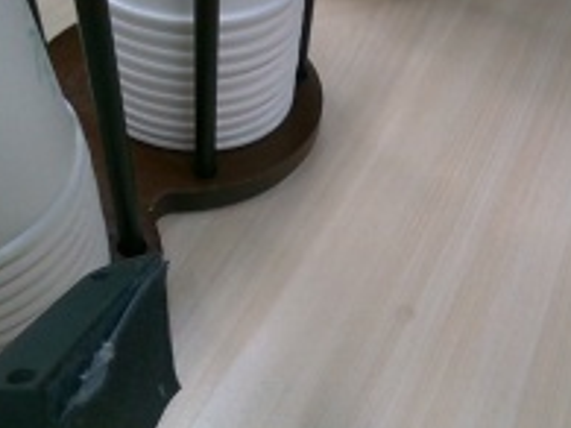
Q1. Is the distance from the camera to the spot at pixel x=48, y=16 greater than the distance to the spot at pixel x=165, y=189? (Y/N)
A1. Y.

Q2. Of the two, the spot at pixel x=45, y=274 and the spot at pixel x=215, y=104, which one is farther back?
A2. The spot at pixel x=215, y=104 is the more distant one.

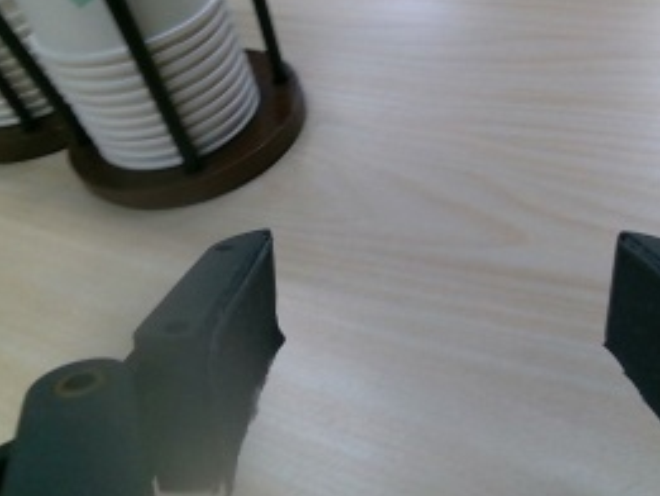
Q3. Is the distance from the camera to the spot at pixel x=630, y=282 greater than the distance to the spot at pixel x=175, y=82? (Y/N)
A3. N.

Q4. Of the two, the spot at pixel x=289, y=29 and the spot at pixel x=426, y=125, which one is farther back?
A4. The spot at pixel x=289, y=29 is the more distant one.

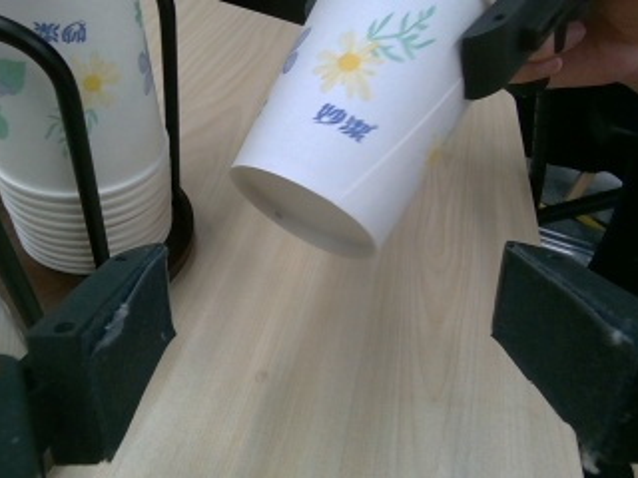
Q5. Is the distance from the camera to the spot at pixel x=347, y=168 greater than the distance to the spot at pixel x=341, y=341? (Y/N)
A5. N.

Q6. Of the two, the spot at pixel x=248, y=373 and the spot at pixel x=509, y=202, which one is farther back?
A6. The spot at pixel x=509, y=202 is the more distant one.

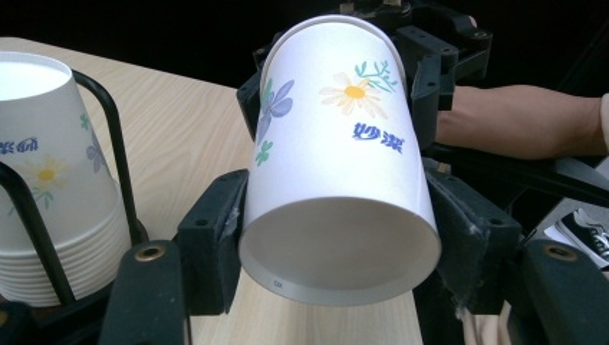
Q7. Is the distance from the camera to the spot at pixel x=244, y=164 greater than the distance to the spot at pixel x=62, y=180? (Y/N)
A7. Y.

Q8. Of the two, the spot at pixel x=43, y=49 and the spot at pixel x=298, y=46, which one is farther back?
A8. The spot at pixel x=43, y=49 is the more distant one.

